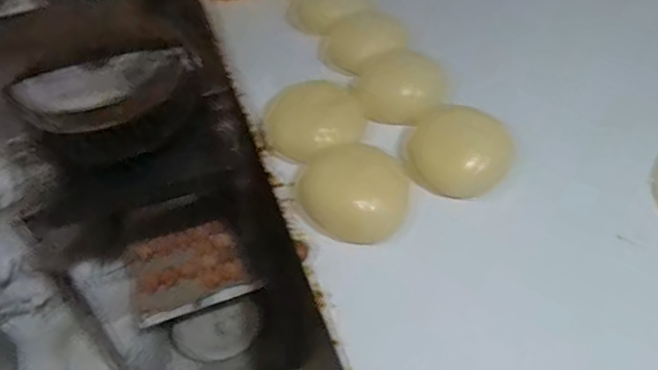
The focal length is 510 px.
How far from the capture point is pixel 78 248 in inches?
49.13

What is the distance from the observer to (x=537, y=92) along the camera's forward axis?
1.43m

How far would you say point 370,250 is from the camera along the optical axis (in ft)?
2.57

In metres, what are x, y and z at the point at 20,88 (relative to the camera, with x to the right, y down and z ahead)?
(-0.576, -0.181, 0.961)

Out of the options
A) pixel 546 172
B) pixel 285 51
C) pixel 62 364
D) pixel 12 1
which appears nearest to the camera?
pixel 546 172

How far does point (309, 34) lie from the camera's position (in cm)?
115.5

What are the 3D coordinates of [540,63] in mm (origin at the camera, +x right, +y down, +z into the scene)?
(580, -333, 1407)

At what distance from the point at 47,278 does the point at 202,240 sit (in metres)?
0.43

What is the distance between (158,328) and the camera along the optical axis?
133.4cm

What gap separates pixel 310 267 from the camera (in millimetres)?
739

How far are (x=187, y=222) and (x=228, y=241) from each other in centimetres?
11.3

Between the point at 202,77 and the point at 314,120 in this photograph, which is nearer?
the point at 314,120

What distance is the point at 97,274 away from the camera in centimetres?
133.8

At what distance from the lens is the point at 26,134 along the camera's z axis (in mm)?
1052

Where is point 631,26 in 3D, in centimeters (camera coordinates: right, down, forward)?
(78.6, -41.3, 133.8)

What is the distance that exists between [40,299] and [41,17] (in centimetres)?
77.4

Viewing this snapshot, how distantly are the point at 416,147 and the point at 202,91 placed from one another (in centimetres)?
46.9

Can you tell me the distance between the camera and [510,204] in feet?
2.58

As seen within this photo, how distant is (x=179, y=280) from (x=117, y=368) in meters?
0.29

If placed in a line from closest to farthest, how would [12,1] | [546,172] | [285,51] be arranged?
[546,172]
[12,1]
[285,51]

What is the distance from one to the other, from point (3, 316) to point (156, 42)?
860mm

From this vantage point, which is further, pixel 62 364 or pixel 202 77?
pixel 62 364

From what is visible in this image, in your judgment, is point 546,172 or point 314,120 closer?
point 546,172
